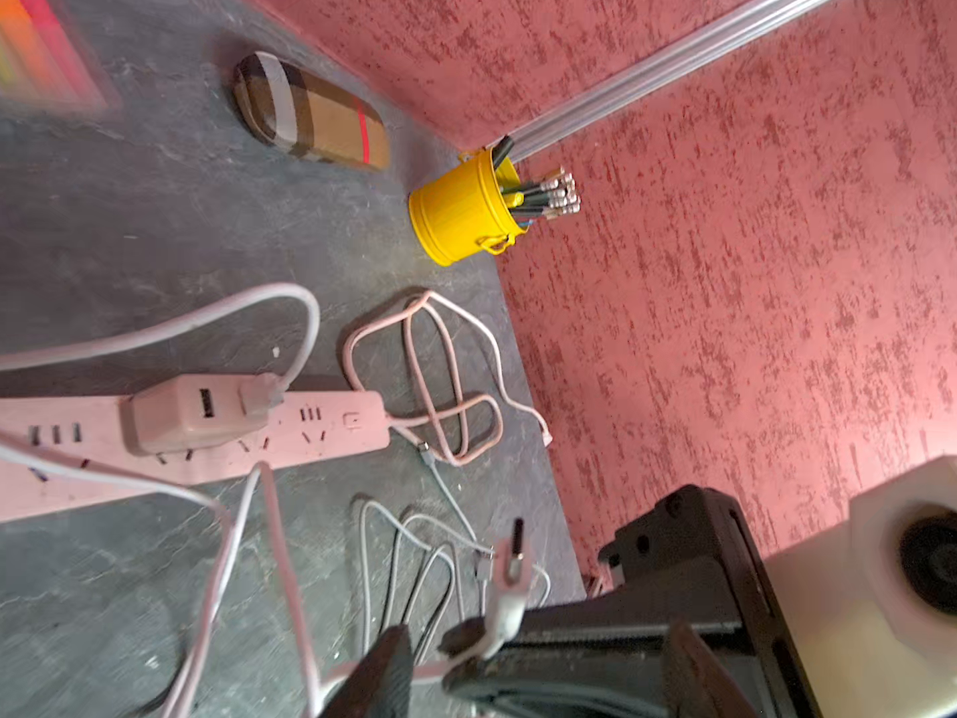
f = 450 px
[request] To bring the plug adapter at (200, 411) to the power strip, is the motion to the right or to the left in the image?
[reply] left
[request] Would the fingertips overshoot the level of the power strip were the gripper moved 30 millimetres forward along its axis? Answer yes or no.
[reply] no
